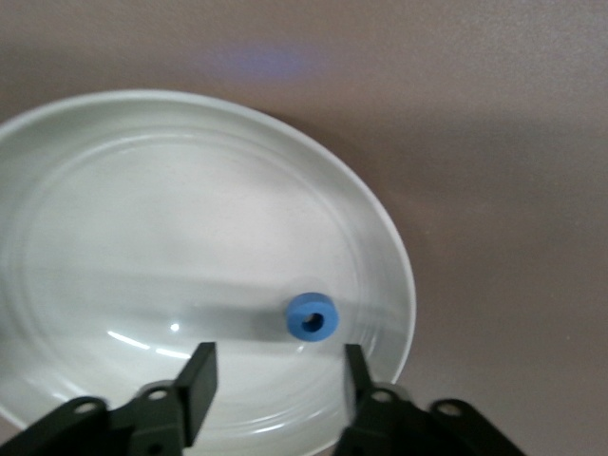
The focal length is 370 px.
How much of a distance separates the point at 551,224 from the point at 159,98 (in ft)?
0.565

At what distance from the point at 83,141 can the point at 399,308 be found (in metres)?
0.141

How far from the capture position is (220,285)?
17.0cm

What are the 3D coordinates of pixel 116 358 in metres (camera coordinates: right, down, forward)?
(-0.097, 0.066, 0.186)

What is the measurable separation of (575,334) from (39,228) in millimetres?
267

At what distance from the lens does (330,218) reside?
0.504 ft

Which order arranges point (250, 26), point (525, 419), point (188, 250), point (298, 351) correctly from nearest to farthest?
1. point (250, 26)
2. point (188, 250)
3. point (298, 351)
4. point (525, 419)

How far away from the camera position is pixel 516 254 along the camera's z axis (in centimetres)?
17.3

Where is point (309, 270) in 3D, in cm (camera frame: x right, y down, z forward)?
(0.1, 1.9, 16.8)

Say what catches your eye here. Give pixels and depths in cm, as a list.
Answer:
- beige plate (114, 209): 15.2 cm

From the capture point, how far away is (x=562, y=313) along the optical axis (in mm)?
190

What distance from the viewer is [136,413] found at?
0.353ft

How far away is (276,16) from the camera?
0.128m

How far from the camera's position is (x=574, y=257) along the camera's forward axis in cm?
17.6

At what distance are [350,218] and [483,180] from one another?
6.1 cm

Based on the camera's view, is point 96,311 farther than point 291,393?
No

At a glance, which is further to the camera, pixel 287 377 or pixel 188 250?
pixel 287 377

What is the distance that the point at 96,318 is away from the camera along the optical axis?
17.5 centimetres
